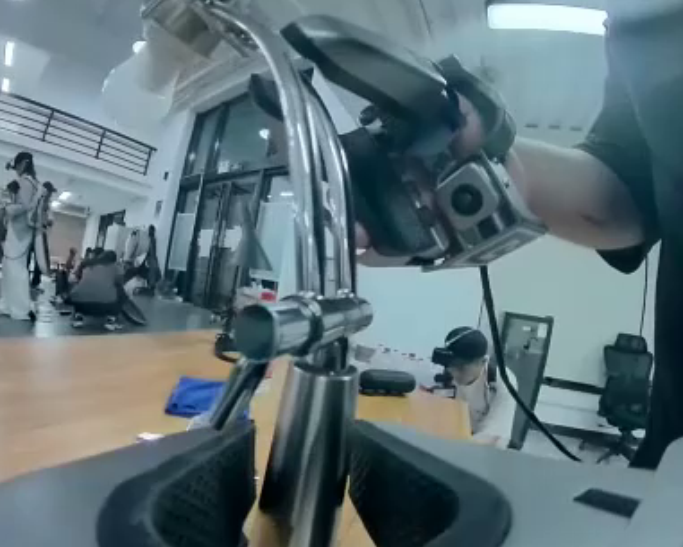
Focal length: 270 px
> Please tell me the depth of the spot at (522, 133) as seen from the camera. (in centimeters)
about 243.8 centimeters
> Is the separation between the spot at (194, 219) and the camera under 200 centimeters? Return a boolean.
false
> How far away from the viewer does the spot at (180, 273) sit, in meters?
about 4.983 meters
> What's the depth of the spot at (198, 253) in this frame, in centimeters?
about 482.7 centimeters
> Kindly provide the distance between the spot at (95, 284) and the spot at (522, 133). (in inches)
about 173.3 inches
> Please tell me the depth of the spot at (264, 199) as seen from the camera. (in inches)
about 170.5 inches
